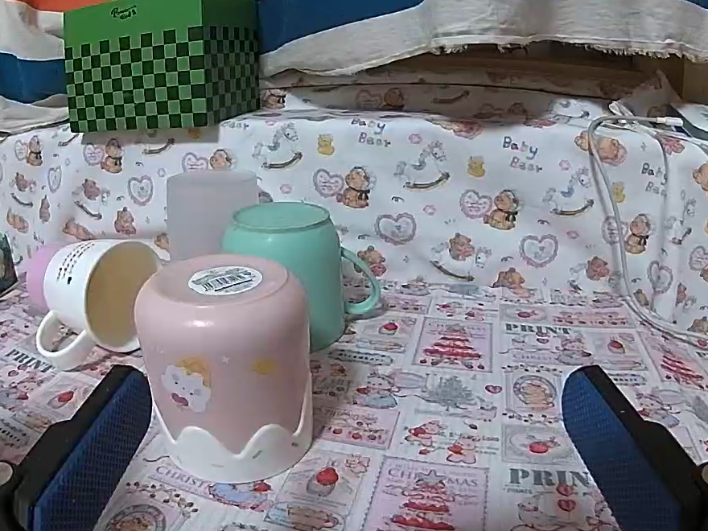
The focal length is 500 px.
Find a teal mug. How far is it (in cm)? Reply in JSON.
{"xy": [298, 236], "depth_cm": 31.9}
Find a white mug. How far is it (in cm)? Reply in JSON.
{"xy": [92, 284], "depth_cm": 29.1}
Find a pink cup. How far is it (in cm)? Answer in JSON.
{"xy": [221, 323], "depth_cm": 19.2}
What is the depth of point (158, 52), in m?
0.410
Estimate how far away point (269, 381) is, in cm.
20.3
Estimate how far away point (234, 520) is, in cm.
18.7
